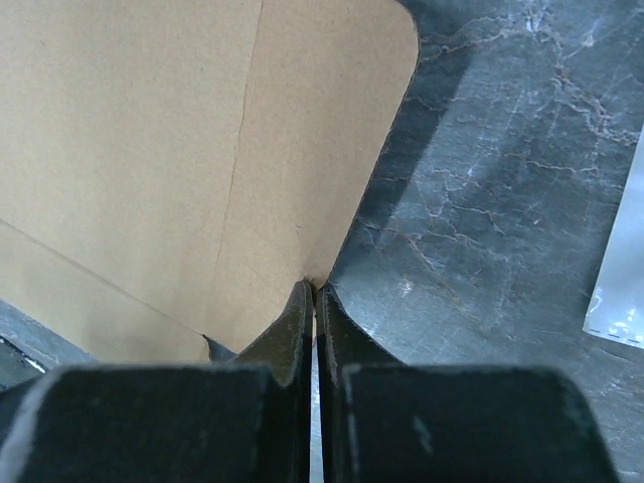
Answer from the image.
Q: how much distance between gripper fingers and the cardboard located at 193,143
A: From the fingertips, the distance to the cardboard located at 193,143 comes to 74 millimetres.
